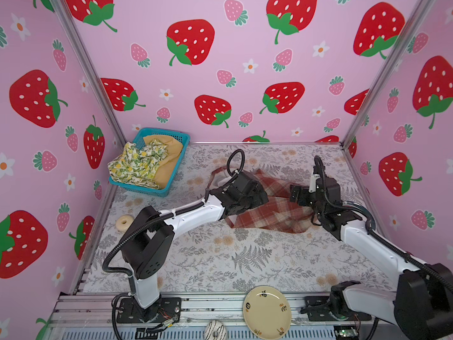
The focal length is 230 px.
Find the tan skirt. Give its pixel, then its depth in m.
(164, 174), 1.095 m
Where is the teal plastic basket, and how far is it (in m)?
(163, 191), 0.941 m
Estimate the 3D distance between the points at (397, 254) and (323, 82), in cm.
78.0
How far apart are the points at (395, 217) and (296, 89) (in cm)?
66.4
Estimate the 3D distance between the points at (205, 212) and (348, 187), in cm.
79.6
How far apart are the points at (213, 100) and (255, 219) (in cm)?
57.1
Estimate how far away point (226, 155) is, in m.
1.199
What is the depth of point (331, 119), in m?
1.171
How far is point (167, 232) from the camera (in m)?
0.466
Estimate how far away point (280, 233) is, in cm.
92.7
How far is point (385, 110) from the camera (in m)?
0.970
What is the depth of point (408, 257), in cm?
45.6
